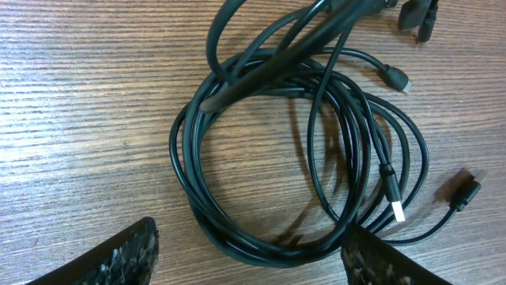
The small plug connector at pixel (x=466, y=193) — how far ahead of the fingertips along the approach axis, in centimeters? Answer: 7
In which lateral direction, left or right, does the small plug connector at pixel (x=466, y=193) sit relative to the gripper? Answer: right
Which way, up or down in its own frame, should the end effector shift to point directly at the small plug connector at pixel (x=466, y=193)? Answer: down
